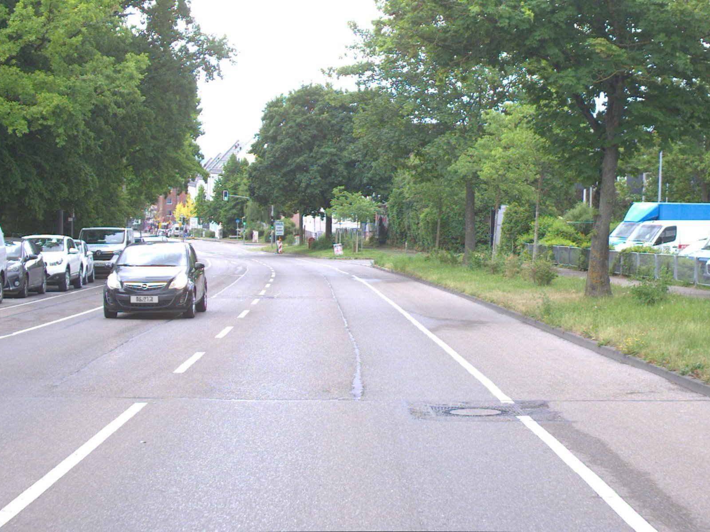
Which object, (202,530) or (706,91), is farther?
(706,91)

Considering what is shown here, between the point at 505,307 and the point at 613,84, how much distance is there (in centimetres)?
543

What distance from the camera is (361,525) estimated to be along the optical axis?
823 cm

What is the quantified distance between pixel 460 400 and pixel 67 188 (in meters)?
47.1

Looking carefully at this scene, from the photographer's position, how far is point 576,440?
11727mm

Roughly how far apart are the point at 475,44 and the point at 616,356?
11.7 meters

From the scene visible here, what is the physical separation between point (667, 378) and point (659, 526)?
8.41 metres

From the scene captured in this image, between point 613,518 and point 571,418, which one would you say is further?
point 571,418

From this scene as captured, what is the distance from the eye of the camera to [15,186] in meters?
53.9

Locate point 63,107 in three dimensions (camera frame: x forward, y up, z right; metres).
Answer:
(48.31, 4.97, -9.23)

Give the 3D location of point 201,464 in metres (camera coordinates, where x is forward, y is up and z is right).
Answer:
(10.33, -1.34, -1.04)

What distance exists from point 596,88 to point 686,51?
1.75 m

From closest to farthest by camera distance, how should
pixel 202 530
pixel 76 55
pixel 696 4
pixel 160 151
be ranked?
1. pixel 202 530
2. pixel 696 4
3. pixel 76 55
4. pixel 160 151

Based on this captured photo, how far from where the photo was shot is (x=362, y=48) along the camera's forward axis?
58.5m

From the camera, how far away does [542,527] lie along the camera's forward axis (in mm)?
8261

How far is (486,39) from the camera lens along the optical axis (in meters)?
29.1

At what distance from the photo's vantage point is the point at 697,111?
93.4 ft

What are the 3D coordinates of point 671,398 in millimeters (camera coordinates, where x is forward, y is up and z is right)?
(14710, -1283, 3071)

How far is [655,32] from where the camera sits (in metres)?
28.1

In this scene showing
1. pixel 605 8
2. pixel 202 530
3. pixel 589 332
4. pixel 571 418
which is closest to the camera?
pixel 202 530

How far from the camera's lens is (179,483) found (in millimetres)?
9507

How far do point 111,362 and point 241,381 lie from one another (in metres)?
2.96

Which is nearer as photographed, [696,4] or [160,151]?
[696,4]
